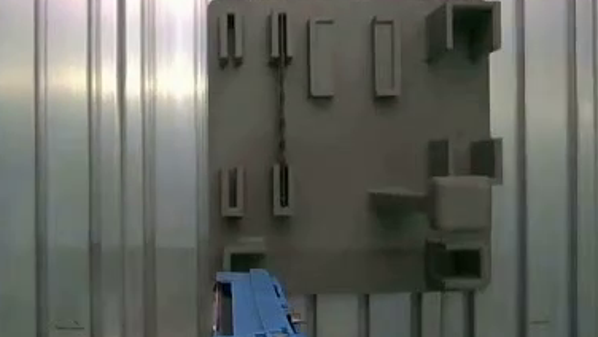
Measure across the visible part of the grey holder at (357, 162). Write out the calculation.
True size ≈ 20.2 cm
Opposite edges: (210, 146), (500, 146)
Size in the image = 500 - 210 = 290 px
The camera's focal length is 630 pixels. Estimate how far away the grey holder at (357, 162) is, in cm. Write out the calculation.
Distance = focal length × true size / size in the image = 630 × 20.2 / 290 = 43.9 cm
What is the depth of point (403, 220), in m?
0.466
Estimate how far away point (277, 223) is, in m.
0.466
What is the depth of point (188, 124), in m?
0.472
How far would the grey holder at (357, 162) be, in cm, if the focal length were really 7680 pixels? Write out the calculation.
Distance = focal length × true size / size in the image = 7680 × 20.2 / 290 = 535.0 cm
